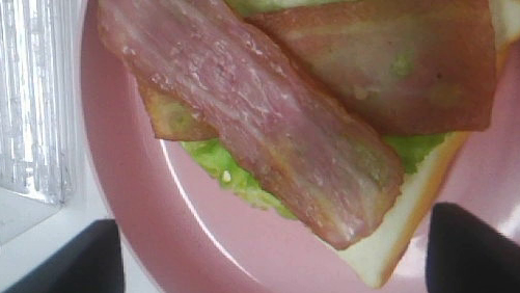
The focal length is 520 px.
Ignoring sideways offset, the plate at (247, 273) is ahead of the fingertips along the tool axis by 3.5 inches.
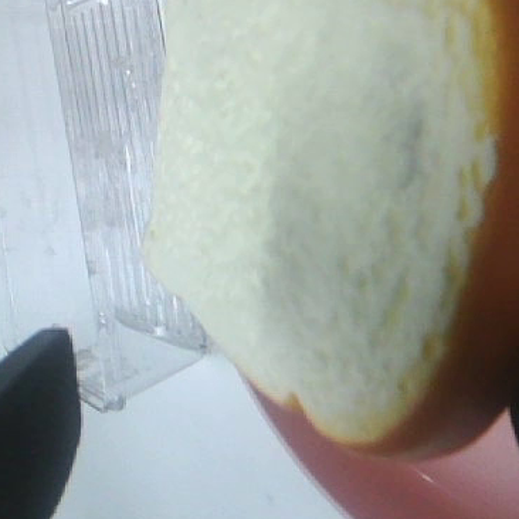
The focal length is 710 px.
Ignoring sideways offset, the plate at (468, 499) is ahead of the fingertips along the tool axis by 1.9 inches.
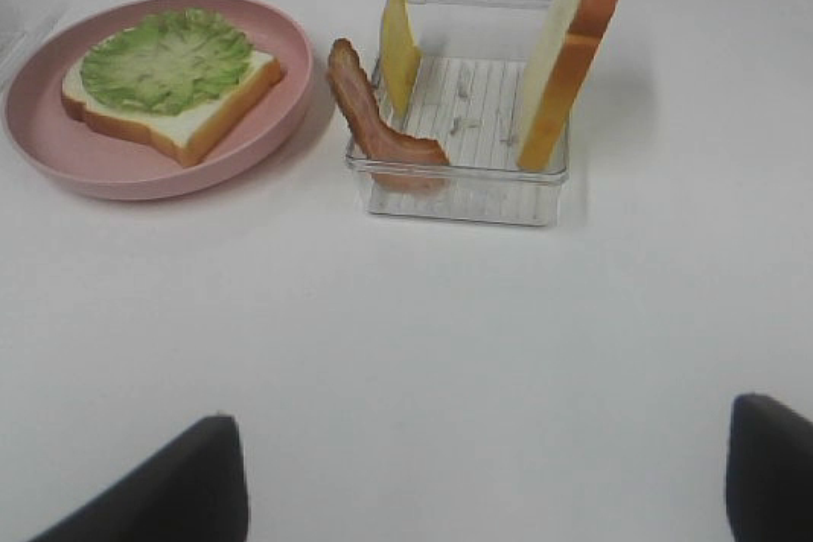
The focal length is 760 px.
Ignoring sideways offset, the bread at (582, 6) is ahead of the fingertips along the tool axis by 13.3 inches.
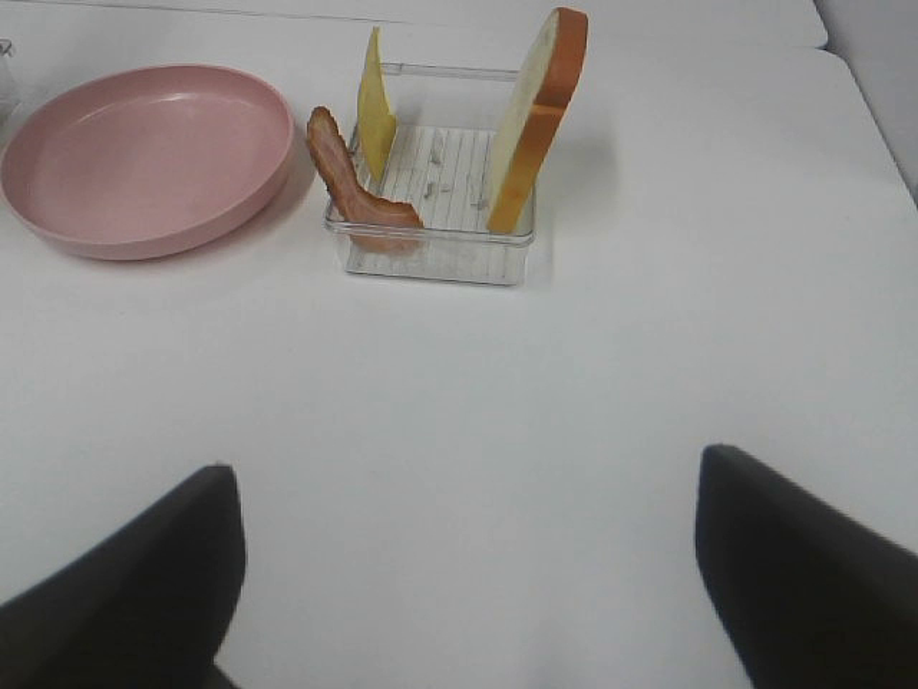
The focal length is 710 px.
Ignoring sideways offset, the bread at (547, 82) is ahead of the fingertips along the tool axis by 13.4 inches.
